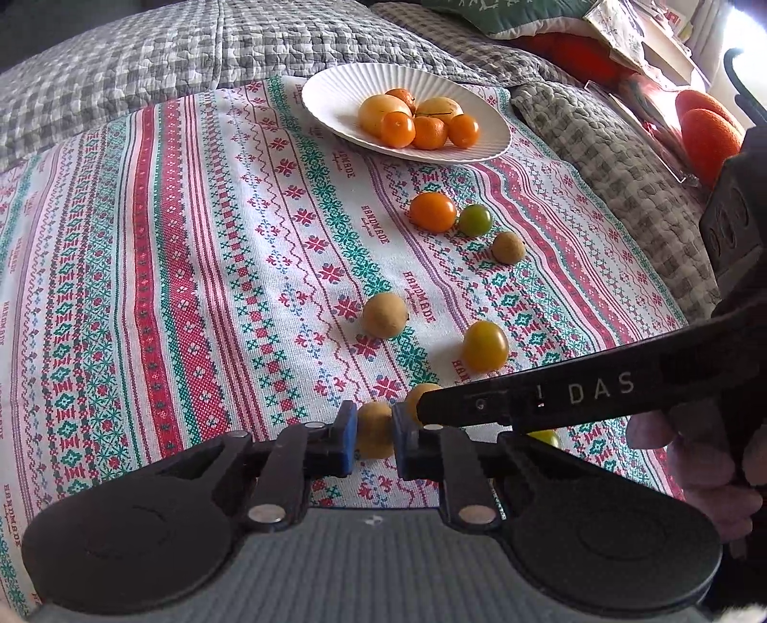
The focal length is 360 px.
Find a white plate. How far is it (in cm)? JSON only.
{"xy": [334, 94], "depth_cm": 30.7}
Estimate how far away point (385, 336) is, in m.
0.206
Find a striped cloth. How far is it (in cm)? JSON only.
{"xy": [192, 254], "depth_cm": 21.0}
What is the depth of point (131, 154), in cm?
25.0
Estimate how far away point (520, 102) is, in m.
0.400
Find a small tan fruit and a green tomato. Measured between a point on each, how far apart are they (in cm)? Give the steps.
Small tan fruit: at (384, 314), depth ~ 20.1 cm
Green tomato: at (475, 221), depth ~ 26.1 cm
Difference across the image ~ 10.4 cm
Depth difference = 26.1 - 20.1 = 6.0 cm
Straight-line distance = sqrt(difference across the image**2 + depth difference**2) = sqrt(10.4**2 + 6.0**2) = 12.0 cm
